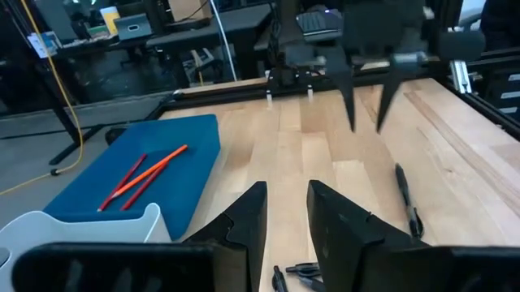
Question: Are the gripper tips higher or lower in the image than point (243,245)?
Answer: Higher.

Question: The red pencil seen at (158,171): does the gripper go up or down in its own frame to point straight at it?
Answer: Down.

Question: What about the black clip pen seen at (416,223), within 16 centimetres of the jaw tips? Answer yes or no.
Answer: No.

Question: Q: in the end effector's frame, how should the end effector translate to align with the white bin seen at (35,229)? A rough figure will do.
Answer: 29 centimetres left / 15 centimetres down.

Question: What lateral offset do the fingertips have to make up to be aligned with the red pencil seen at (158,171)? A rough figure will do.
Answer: 20 centimetres left.

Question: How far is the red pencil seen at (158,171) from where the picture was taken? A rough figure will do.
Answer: 48 centimetres.

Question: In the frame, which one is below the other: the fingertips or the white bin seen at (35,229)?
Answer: The white bin seen at (35,229).

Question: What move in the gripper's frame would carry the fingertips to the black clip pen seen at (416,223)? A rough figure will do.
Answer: 17 centimetres right / 13 centimetres down / 16 centimetres forward.

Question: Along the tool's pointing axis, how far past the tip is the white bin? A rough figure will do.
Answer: 17 centimetres.

